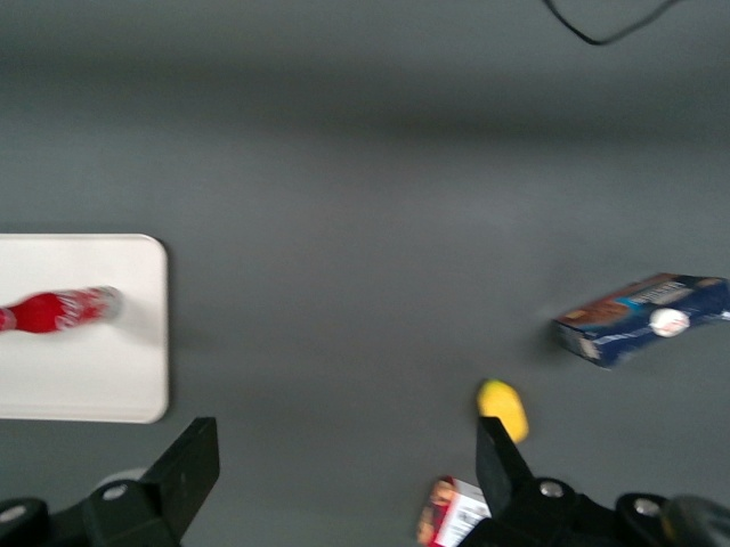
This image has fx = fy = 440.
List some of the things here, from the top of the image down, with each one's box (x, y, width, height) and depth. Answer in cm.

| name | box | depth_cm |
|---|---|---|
| white tray | [0, 235, 169, 188] | 61.6 |
| blue snack box | [553, 274, 177, 93] | 50.0 |
| red soda bottle | [0, 286, 122, 48] | 48.6 |
| white round object | [650, 309, 40, 28] | 48.0 |
| red white box | [417, 476, 73, 71] | 56.2 |

